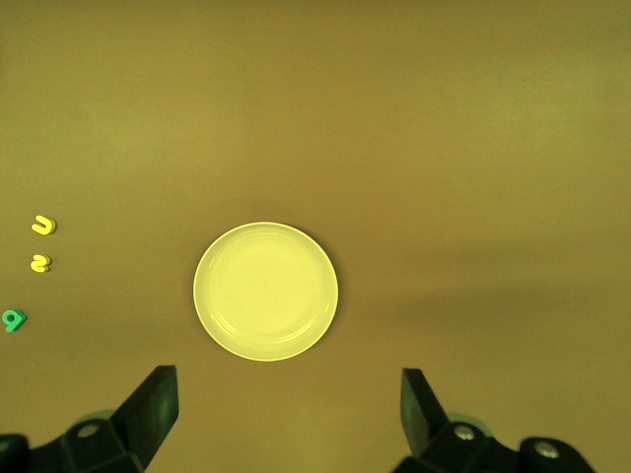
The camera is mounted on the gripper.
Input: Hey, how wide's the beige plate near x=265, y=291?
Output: About 0.200 m across.
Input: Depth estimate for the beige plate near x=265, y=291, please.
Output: That's 0.542 m.
